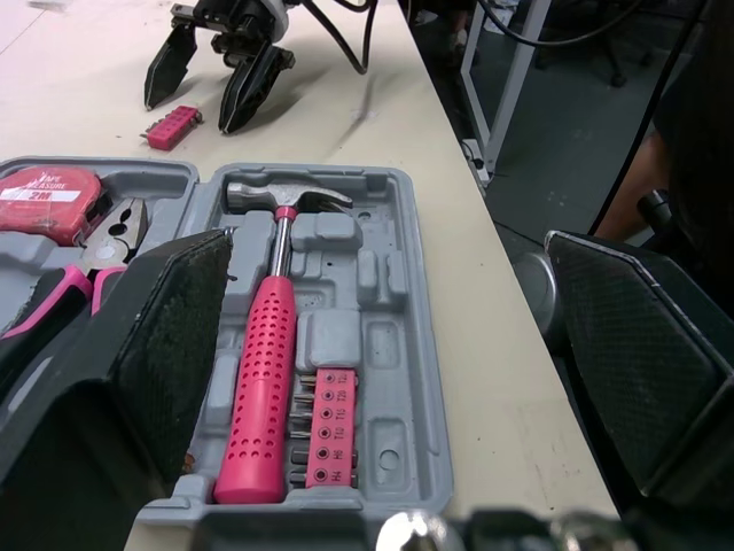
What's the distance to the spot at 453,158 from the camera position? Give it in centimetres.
Somewhere near 33.1 cm.
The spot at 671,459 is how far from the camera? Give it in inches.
Its depth is about 2.4 in.
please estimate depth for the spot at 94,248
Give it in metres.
0.221 m.
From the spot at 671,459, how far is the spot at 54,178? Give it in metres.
Somewhere around 0.298 m.
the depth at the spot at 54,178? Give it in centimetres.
The camera is 24.8 cm from the spot at 54,178.
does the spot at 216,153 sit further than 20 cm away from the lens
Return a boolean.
true
